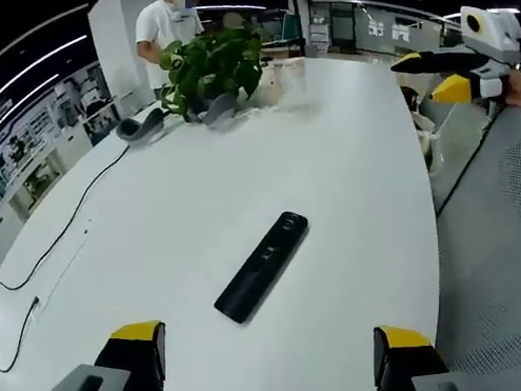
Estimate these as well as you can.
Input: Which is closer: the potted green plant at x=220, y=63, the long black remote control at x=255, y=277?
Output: The long black remote control is closer.
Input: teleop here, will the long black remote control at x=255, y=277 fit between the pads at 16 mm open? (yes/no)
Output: no
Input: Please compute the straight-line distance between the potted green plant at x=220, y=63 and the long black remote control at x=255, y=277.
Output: I get 54.6 cm.
